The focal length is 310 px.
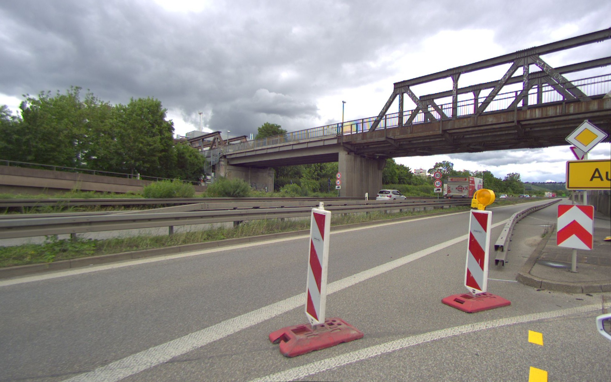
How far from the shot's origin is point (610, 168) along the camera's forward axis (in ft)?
25.9

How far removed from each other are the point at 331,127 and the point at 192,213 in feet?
92.8

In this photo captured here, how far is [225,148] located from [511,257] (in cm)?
4527

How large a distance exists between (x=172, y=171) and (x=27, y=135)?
60.9 feet

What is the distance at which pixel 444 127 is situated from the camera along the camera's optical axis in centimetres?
2496

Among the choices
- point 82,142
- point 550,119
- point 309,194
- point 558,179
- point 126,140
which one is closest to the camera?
point 558,179

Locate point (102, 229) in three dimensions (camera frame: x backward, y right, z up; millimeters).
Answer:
(-6380, -4173, -699)

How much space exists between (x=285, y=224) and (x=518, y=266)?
6463 millimetres

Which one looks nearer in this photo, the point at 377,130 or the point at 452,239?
the point at 452,239

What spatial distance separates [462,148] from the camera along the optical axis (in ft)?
102

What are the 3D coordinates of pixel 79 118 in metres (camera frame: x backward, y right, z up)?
(-36.17, -26.35, 8.31)

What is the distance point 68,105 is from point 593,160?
49.0 meters

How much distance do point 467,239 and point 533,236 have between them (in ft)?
28.6

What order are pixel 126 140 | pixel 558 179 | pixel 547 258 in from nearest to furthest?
1. pixel 547 258
2. pixel 558 179
3. pixel 126 140

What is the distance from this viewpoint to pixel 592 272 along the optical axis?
5.51m

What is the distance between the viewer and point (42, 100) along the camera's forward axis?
38.2 meters

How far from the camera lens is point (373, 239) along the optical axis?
31.4 feet

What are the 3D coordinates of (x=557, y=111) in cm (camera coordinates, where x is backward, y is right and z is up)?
(-1968, 1569, 491)

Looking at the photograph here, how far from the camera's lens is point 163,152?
44254 millimetres

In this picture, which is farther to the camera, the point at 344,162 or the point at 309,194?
the point at 344,162

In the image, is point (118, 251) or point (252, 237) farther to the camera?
point (252, 237)

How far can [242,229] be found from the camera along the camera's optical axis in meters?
8.98

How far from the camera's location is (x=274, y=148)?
39.9m
